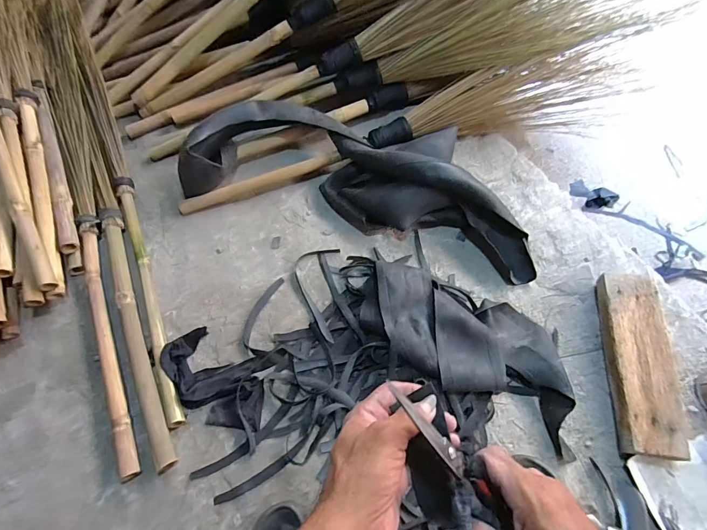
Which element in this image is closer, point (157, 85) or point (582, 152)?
point (157, 85)

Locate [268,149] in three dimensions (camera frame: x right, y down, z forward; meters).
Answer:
(-0.220, -0.300, 1.000)

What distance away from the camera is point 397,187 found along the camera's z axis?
813 millimetres

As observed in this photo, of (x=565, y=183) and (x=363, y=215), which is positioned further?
(x=565, y=183)

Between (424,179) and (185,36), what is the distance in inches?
30.32

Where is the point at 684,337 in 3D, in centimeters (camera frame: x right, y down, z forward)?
(62.5, 13.8, 72.9)

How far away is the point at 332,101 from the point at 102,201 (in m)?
0.61

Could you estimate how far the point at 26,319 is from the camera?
2.520 feet

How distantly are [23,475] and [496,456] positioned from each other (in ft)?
2.55

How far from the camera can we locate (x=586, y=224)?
2.817 ft

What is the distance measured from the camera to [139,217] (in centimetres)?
89.1

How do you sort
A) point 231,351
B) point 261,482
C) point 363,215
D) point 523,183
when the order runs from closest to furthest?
point 261,482 → point 231,351 → point 363,215 → point 523,183

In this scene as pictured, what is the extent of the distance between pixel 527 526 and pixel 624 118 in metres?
1.62

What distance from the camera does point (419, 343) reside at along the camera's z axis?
25.88 inches

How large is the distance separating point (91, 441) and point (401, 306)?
591 mm

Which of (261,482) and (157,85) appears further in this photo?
(157,85)

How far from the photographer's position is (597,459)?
0.65 metres

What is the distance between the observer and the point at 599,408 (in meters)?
0.69

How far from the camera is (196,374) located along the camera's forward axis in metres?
0.71

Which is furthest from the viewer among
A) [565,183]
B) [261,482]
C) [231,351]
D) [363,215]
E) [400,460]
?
[565,183]

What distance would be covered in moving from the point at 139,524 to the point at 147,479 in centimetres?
6.2

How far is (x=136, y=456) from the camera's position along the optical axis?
0.64 metres

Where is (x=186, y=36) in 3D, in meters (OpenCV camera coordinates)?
(-0.444, -0.608, 1.026)
